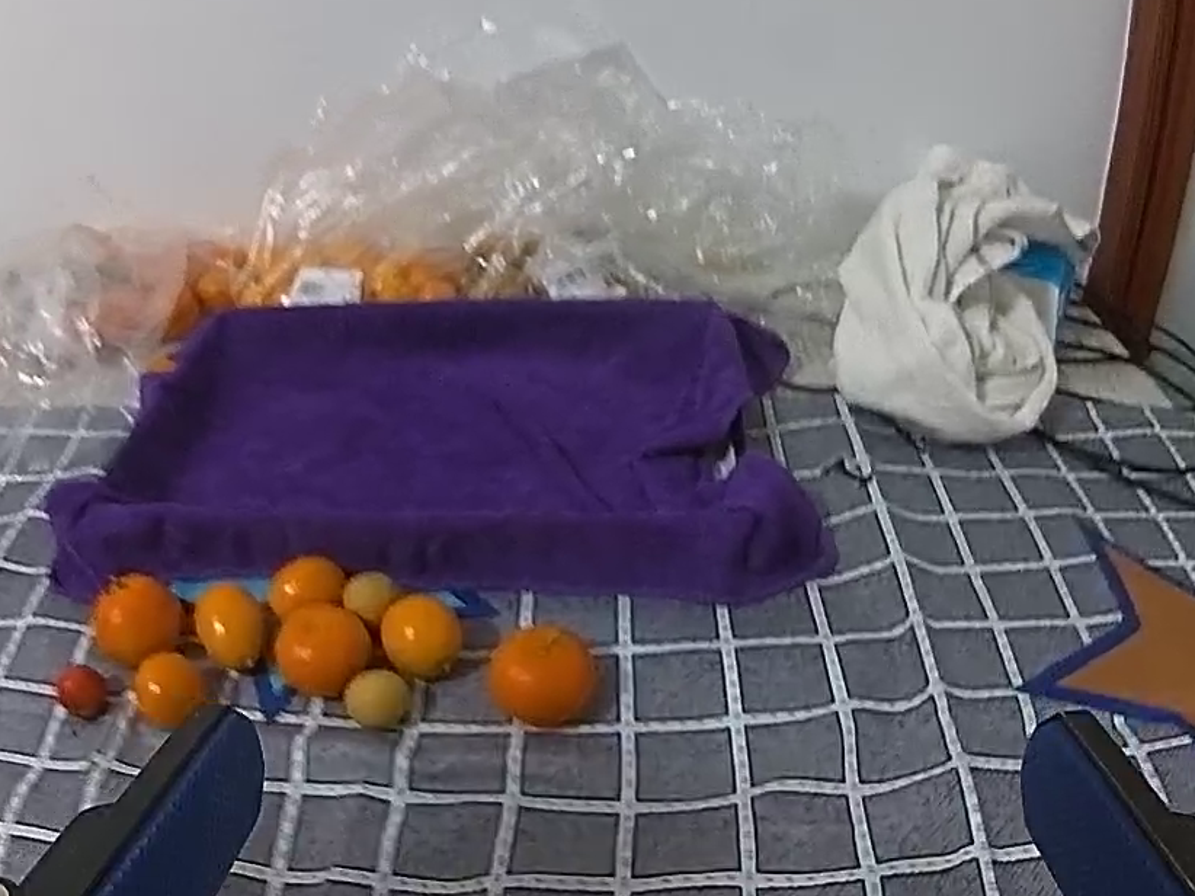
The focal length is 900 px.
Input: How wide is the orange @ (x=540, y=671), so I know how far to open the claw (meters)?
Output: 0.041 m
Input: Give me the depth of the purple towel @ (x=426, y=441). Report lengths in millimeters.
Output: 476 mm
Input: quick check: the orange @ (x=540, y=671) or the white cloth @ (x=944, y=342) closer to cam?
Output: the orange
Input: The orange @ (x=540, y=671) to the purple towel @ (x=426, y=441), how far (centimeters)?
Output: 19.0 cm
